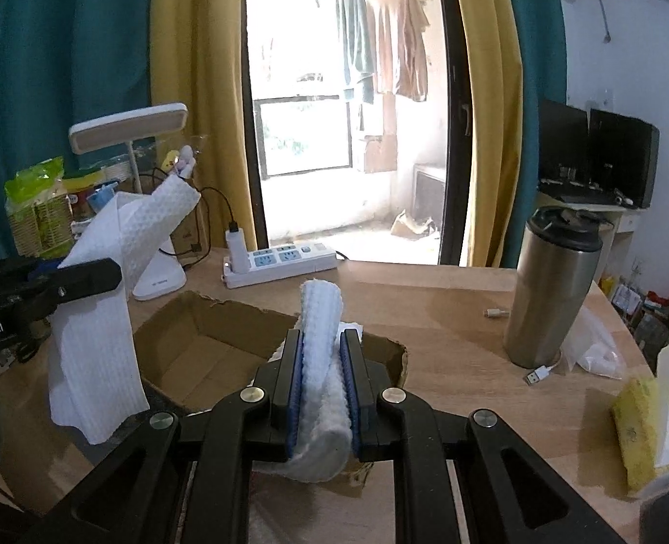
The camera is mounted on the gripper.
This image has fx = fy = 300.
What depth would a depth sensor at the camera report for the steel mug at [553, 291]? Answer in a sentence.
It's roughly 23 centimeters from the lens.
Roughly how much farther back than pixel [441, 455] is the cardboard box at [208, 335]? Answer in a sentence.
The cardboard box at [208, 335] sits 29 centimeters further back.
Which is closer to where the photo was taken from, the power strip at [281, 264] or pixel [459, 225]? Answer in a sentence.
The power strip at [281, 264] sits closer.
